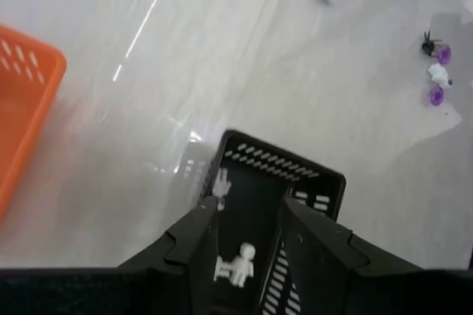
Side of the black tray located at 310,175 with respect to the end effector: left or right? Right.
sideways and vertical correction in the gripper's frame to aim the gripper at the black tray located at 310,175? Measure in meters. Right by 0.061 m; down by 0.037 m.
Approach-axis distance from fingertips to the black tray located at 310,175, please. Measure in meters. ~0.122 m.
